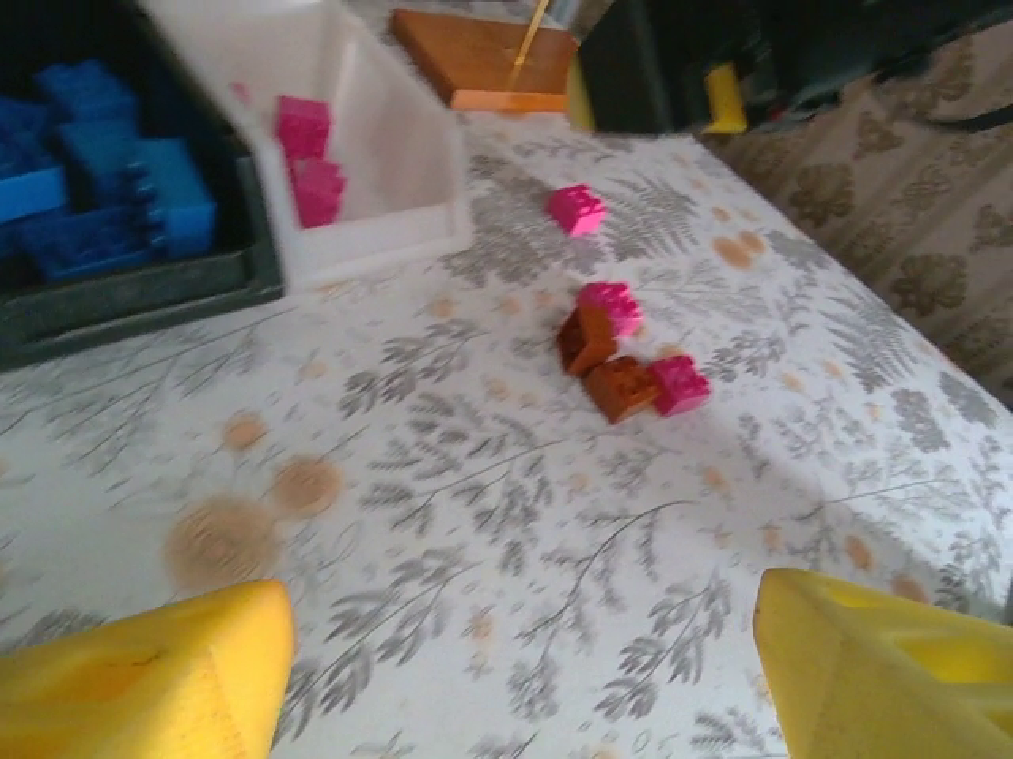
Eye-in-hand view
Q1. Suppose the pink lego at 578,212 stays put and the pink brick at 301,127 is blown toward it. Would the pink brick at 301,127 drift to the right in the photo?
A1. yes

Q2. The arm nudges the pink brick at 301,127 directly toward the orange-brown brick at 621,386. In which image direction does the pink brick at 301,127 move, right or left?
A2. right

